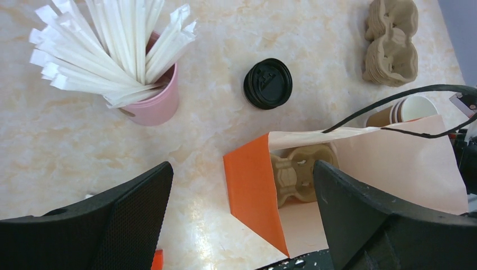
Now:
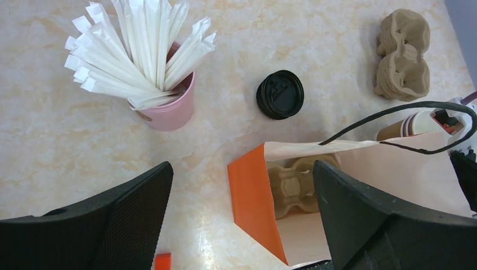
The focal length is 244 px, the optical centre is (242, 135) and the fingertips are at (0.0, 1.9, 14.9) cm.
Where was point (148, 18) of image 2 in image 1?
[122, 6]
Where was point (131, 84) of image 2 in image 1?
[109, 78]
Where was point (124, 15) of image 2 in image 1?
[94, 3]
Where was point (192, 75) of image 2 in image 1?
[174, 67]
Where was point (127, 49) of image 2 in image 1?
[102, 41]
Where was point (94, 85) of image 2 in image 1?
[65, 82]
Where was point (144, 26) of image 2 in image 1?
[118, 15]
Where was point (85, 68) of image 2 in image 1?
[53, 64]
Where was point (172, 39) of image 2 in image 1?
[150, 29]
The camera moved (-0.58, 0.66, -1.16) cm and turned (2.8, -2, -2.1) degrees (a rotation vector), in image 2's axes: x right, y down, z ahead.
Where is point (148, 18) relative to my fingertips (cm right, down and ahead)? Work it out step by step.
In image 1: (122, 6)
Lens distortion: small
Corrected for the turn = (122, 6) rotated by (-2.8, 2, 2.1) degrees = (140, 19)
Disparity in x = 140 - 148 = -8 px, too small to triangulate
Depth: about 28.3 cm
Right of the camera: about -11.0 cm
Down from the camera: about -13.7 cm
Offset = (right, down, depth) - fingertips = (-11.0, -13.7, 28.3) - (0.0, 1.9, 14.9) = (-11.0, -15.6, 13.4) cm
Would the fingertips close on that exact spot? no
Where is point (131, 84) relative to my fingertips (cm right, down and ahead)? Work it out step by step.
In image 1: (109, 78)
Lens distortion: small
Corrected for the turn = (109, 78) rotated by (-2.8, 2, 2.1) degrees = (123, 87)
Disparity in x = 123 - 131 = -8 px, too small to triangulate
Depth: about 32.7 cm
Right of the camera = (x - centre x) * depth / focal length = (131 - 242) * 32.7 / 244 = -14.9 cm
Down from the camera = (y - centre y) * depth / focal length = (84 - 135) * 32.7 / 244 = -6.8 cm
Offset = (right, down, depth) - fingertips = (-14.9, -6.8, 32.7) - (0.0, 1.9, 14.9) = (-14.9, -8.7, 17.8) cm
Would the fingertips close on that exact spot? no
